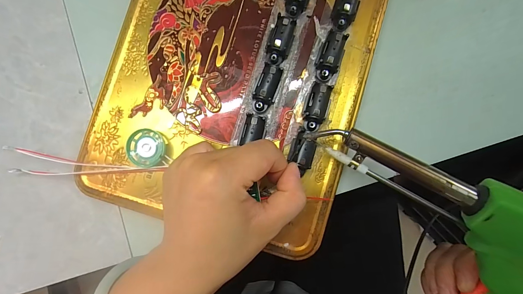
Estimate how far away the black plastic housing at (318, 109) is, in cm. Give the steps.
Edge pixels: (322, 82), (309, 131)
Real size ≈ 3.6 cm
Size in pixels = √((322 - 309)² + (131 - 82)²) = 51 px
Focal length ≈ 270 px
Distance = focal length · real size / size in pixels = 270 · 3.6 / 51 = 19.1 cm
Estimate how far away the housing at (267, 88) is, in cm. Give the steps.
Edge pixels: (273, 65), (258, 112)
Real size ≈ 3.6 cm
Size in pixels = √((273 - 258)² + (112 - 65)²) = 49 px
Distance = focal length · real size / size in pixels = 270 · 3.6 / 49 = 19.8 cm
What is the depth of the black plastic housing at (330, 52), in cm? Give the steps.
Edge pixels: (339, 32), (321, 81)
Real size ≈ 3.8 cm
Size in pixels = √((339 - 321)² + (81 - 32)²) = 52 px
Distance = focal length · real size / size in pixels = 270 · 3.8 / 52 = 19.7 cm
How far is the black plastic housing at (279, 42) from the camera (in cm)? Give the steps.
Edge pixels: (288, 17), (272, 64)
Real size ≈ 3.7 cm
Size in pixels = √((288 - 272)² + (64 - 17)²) = 50 px
Distance = focal length · real size / size in pixels = 270 · 3.7 / 50 = 20.0 cm
